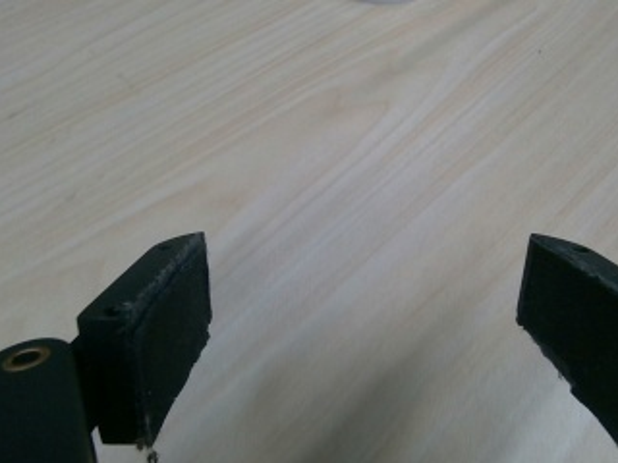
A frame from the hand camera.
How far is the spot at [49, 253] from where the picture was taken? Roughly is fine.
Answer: It's about 153 millimetres away.
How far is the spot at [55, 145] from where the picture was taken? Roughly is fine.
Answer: It's about 179 millimetres away.
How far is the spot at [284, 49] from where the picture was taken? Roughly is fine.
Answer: It's about 206 millimetres away.
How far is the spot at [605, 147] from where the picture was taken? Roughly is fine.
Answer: It's about 170 millimetres away.
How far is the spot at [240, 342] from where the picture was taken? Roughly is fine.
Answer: It's about 135 millimetres away.
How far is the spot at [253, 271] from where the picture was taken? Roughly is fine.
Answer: It's about 147 millimetres away.
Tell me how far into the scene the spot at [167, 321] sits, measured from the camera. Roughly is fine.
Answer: 77 millimetres or so.
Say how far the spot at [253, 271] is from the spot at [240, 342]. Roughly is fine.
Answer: 25 millimetres or so.
